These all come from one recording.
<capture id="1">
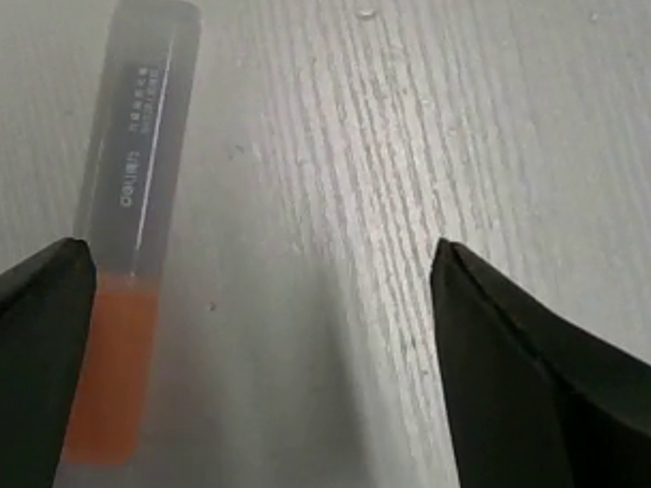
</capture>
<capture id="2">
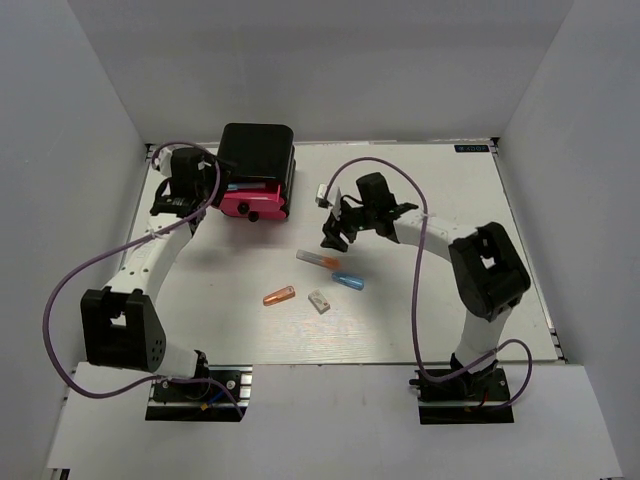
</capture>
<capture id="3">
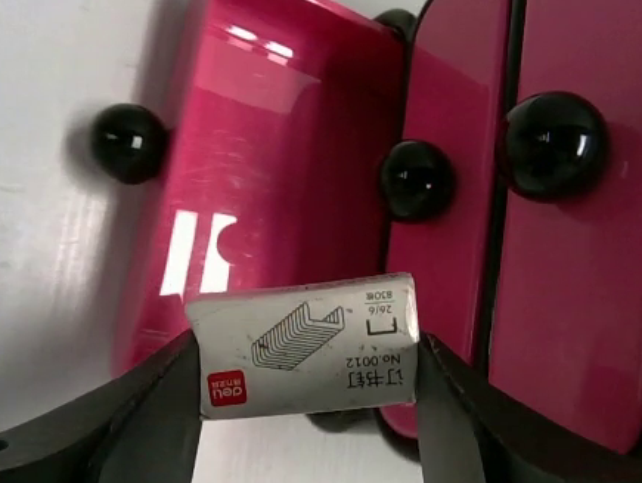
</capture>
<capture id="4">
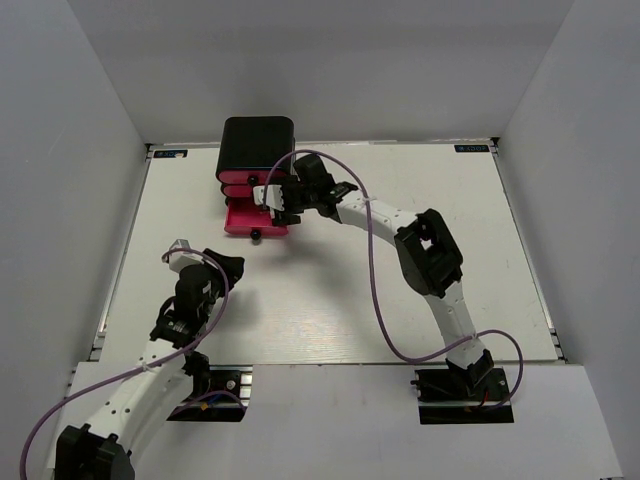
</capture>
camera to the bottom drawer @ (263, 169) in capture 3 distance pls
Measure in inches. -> Approximately 10.7 inches.
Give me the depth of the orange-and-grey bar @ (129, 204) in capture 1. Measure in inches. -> Around 8.1 inches.
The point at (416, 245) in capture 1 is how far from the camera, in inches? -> 8.9 inches.
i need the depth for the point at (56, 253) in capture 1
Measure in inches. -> Roughly 5.4 inches from the viewpoint.
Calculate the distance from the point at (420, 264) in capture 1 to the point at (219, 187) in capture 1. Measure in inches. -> Roughly 2.3 inches.
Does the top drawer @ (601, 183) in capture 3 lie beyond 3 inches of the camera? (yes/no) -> yes
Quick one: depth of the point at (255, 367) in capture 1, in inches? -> Depth: 8.7 inches.
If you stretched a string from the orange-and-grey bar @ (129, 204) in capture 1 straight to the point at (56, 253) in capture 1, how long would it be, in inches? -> Somewhere around 2.8 inches.
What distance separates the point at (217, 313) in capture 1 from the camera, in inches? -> About 8.7 inches.
